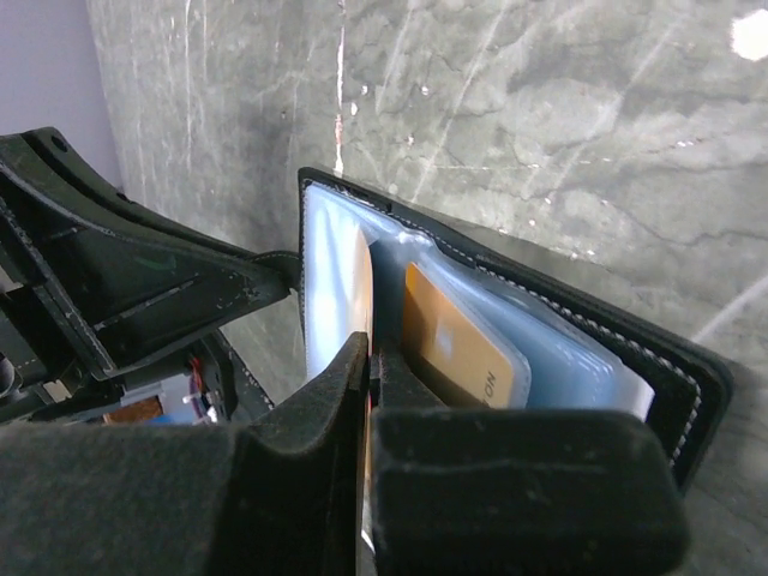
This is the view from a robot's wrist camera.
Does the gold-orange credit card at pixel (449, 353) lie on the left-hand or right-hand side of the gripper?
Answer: Should be right.
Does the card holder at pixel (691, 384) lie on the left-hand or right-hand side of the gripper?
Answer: Should be right.
